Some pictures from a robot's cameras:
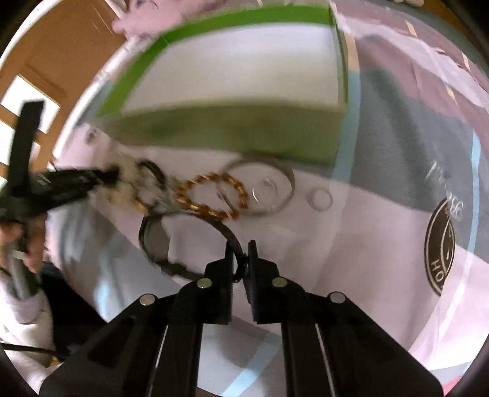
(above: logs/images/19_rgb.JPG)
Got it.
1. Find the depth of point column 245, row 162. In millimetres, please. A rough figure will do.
172 mm
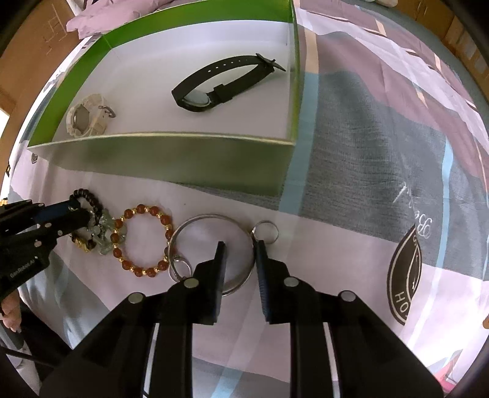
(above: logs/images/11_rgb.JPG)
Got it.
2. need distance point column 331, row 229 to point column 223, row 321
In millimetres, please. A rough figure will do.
102 mm
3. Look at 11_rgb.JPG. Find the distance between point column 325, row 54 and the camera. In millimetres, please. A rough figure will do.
157 mm
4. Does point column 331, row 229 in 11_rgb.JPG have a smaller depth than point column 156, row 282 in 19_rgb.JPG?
yes
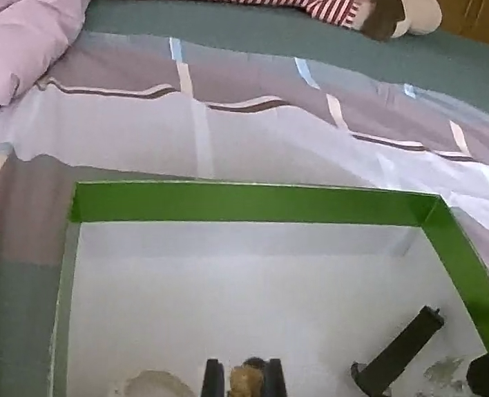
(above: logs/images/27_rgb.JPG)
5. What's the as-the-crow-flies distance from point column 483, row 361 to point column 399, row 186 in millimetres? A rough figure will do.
291 mm
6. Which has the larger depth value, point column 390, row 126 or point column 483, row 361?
point column 390, row 126
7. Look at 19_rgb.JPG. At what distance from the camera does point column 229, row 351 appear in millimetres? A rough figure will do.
128 mm
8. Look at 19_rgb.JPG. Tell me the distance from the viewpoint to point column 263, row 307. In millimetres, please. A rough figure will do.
67 mm
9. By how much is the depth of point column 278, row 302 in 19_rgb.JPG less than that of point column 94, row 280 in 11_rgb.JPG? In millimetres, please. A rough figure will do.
59 mm
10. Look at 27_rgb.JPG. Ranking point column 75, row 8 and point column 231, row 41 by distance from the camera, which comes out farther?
point column 231, row 41
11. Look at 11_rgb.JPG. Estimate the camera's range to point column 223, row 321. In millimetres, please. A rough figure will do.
114 mm
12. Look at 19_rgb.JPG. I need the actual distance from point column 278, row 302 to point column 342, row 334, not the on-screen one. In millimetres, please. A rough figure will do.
31 mm
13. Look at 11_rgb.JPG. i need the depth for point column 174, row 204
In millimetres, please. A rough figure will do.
138 mm
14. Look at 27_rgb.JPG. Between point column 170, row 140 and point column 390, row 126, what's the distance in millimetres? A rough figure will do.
301 mm
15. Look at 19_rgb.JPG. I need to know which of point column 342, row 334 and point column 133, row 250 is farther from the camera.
point column 133, row 250
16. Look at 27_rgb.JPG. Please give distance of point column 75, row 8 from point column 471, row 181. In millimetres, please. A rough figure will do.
600 mm
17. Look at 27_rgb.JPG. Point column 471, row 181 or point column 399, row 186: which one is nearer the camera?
point column 399, row 186
